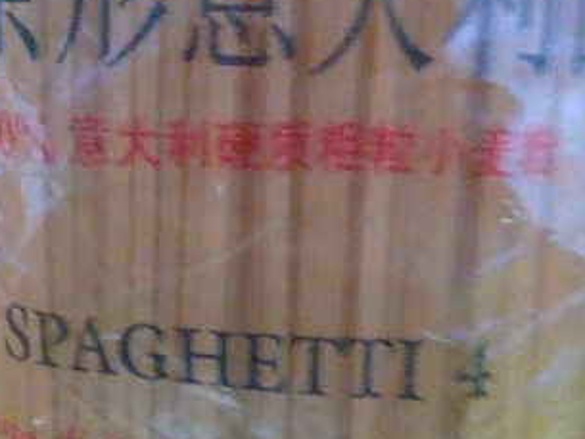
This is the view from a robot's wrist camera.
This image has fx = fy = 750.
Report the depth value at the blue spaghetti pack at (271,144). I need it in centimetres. 6.1 centimetres
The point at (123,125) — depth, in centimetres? 6.2 centimetres
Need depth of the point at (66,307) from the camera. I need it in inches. 2.7 inches
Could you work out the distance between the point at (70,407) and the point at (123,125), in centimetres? 2.9 centimetres
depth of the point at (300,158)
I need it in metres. 0.062 metres
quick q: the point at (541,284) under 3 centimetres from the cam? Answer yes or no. No
